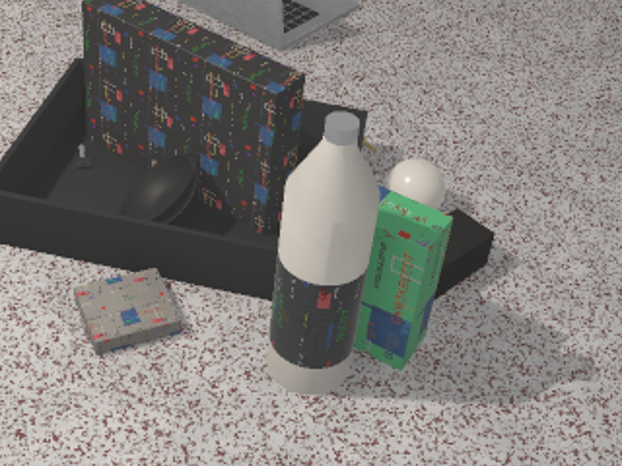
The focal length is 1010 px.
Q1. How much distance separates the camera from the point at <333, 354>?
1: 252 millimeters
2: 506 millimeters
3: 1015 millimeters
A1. 3: 1015 millimeters

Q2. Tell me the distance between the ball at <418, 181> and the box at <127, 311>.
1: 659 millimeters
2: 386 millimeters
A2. 2: 386 millimeters

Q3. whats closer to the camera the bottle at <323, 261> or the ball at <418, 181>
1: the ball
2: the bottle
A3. 2: the bottle

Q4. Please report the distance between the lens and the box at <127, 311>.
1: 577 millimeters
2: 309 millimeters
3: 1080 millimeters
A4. 3: 1080 millimeters

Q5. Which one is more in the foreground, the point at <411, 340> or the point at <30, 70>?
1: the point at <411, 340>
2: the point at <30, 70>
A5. 1: the point at <411, 340>

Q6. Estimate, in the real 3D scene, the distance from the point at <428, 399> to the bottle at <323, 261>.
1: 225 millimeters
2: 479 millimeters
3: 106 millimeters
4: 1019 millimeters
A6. 1: 225 millimeters

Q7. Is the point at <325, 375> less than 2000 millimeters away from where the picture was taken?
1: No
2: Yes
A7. 2: Yes

